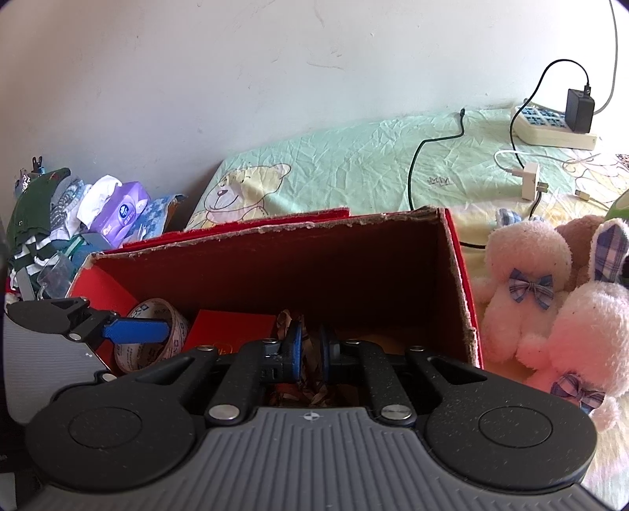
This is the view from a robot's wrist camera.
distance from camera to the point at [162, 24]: 35.5 cm
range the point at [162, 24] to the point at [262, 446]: 60.8 cm
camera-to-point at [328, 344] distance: 10.5 cm
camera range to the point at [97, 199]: 47.9 cm
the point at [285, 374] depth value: 9.2 cm
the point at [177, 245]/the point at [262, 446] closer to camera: the point at [262, 446]
